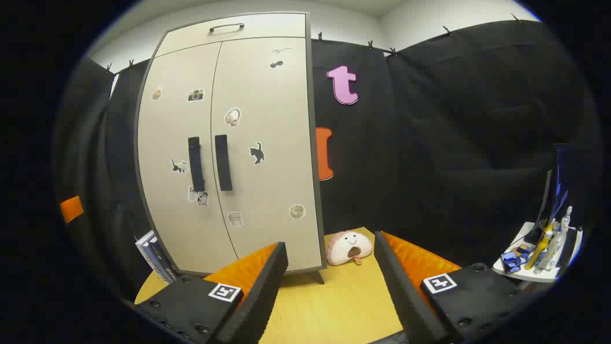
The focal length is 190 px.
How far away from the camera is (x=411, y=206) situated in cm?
106.9

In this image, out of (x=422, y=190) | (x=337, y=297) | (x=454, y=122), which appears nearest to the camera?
(x=337, y=297)

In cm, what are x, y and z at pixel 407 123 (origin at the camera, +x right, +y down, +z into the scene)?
(65.9, -35.8, 103.8)

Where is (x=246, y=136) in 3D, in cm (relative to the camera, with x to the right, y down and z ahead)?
(-15.3, -10.2, 45.2)

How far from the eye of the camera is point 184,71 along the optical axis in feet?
1.237

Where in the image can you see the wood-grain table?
(324, 315)

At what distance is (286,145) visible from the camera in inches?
18.75

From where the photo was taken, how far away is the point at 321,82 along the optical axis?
103.0 centimetres

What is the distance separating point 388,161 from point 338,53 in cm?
94.8

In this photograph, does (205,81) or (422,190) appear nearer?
(205,81)

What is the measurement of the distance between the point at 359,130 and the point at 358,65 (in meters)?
0.555

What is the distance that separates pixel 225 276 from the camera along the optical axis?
0.095 m

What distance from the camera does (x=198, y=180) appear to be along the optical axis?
0.419 m

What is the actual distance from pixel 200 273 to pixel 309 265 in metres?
0.396

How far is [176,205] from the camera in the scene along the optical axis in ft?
1.438

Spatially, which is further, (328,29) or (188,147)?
(328,29)

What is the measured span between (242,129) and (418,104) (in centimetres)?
105.9

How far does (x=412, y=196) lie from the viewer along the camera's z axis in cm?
106.0
